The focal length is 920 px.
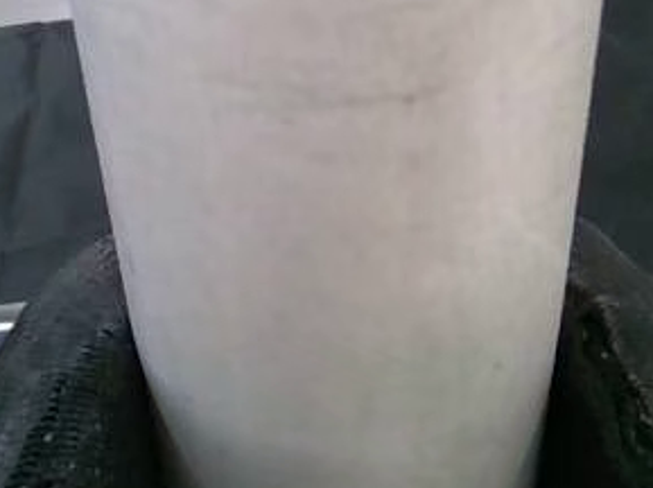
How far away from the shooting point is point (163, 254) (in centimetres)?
6.1

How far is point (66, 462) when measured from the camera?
0.062 meters

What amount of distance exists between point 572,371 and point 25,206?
1.117ft

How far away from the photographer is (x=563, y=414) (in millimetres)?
74

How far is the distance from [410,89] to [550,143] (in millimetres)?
11

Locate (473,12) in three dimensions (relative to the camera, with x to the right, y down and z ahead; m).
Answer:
(0.009, -0.013, 0.053)

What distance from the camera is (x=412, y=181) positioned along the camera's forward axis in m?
0.056

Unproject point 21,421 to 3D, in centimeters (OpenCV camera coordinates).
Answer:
(-2.1, 1.2, 6.4)

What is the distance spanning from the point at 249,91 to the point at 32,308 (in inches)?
1.28

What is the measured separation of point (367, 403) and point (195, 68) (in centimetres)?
2.5

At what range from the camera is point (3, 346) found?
0.072m

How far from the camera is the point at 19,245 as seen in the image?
1.178 ft

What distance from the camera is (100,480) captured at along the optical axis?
64 mm

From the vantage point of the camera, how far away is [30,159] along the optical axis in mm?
405

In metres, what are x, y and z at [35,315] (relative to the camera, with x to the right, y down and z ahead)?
(-0.024, 0.006, 0.074)

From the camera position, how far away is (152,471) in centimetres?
7.5
